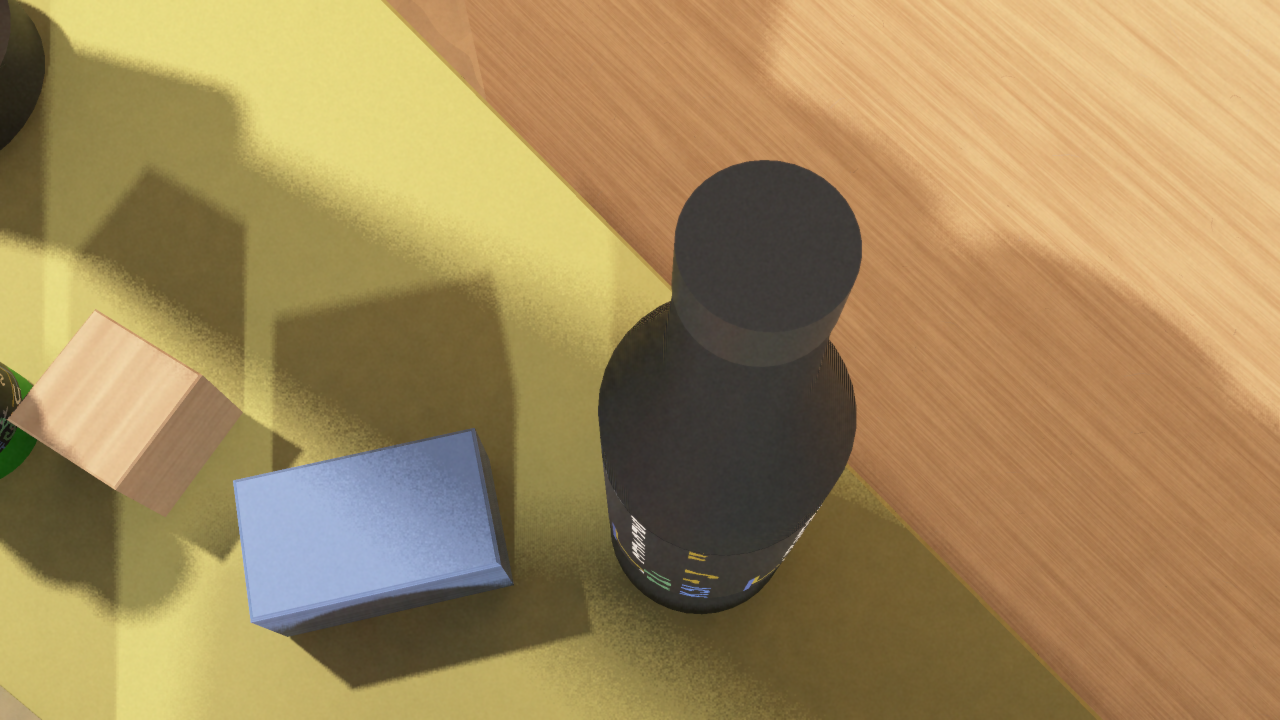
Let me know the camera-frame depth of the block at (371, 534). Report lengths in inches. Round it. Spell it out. Fifteen inches.
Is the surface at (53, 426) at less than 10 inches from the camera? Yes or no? No.
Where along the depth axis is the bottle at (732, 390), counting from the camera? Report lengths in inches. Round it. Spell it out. Nine inches.
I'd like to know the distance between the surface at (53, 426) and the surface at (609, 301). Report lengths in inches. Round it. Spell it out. Seven inches.
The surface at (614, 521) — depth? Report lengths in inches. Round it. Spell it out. Fourteen inches.
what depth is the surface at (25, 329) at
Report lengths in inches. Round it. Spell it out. Seventeen inches.
